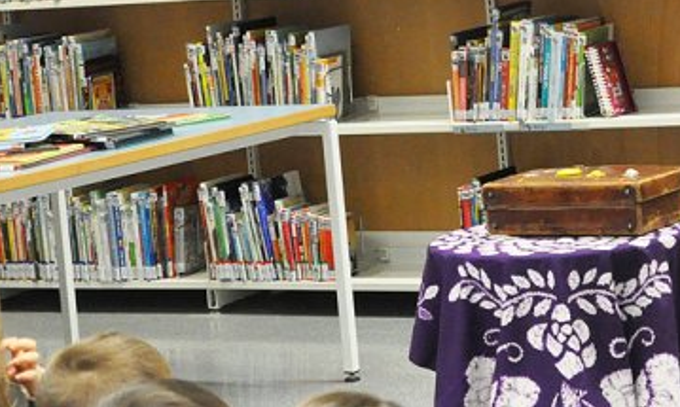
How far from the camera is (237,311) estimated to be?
6345 mm

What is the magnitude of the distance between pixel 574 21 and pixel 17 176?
2.11m

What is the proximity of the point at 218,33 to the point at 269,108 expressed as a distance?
1116mm

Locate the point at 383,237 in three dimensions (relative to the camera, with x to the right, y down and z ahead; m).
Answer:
(0.15, 0.11, 6.38)

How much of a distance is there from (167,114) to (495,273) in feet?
4.16

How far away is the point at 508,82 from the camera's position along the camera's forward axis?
5.69 meters

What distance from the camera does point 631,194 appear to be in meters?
4.14

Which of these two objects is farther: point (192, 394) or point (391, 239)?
point (391, 239)

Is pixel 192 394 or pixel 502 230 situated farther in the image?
pixel 502 230

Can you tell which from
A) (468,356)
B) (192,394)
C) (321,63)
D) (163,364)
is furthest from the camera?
(321,63)

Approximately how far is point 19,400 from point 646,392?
1.42 m

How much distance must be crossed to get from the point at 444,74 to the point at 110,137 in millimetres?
1880

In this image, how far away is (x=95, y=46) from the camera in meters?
6.62

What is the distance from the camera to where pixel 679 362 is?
13.5 ft

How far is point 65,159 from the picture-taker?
4365mm

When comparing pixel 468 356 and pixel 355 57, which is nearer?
pixel 468 356

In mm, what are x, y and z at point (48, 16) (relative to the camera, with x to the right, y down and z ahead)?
(-1039, -670, 6903)

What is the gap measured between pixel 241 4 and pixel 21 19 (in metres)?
0.95

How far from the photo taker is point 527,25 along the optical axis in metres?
5.60

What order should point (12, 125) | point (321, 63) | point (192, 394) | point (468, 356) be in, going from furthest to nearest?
point (321, 63), point (12, 125), point (468, 356), point (192, 394)

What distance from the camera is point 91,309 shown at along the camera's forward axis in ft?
21.8

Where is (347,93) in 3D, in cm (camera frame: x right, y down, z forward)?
(2, -36, 620)

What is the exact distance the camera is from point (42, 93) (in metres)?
6.63
